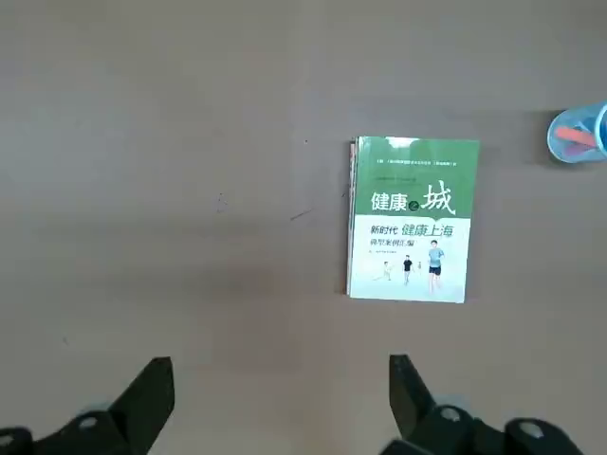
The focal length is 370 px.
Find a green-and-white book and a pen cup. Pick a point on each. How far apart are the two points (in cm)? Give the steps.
Green-and-white book: at (410, 219), depth ≈ 54.0 cm
Pen cup: at (579, 135), depth ≈ 53.3 cm
Gap across the image ≈ 27.6 cm
Depth gap = 54.0 − 53.3 = 0.7 cm
Total distance = √(gap across the image² + depth gap²) = √(27.6² + 0.7²) = 27.6 cm
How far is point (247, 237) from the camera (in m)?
0.584
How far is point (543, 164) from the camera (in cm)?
57.0
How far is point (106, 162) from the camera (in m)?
0.570
